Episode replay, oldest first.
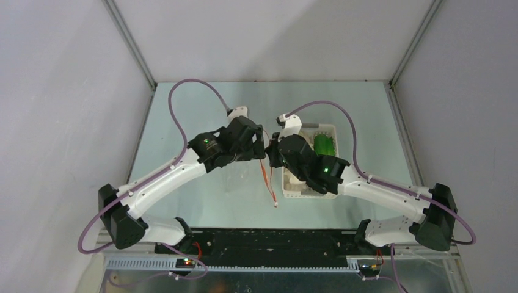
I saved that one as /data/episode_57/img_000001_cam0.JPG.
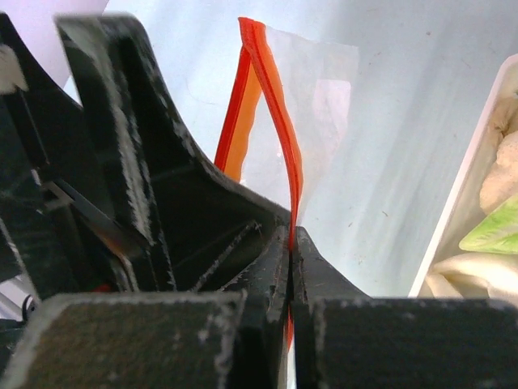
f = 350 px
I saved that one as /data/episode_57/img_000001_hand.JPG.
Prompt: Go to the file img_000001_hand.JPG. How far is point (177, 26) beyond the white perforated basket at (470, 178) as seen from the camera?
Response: Depth difference is 27.6 centimeters.

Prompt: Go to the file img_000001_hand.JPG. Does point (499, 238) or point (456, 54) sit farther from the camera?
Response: Point (456, 54) is further away.

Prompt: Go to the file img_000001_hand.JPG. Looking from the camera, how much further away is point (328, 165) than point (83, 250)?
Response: Roughly 27.6 centimeters.

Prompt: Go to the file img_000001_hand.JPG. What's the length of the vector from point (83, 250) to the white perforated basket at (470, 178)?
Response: My estimate is 26.6 centimeters.

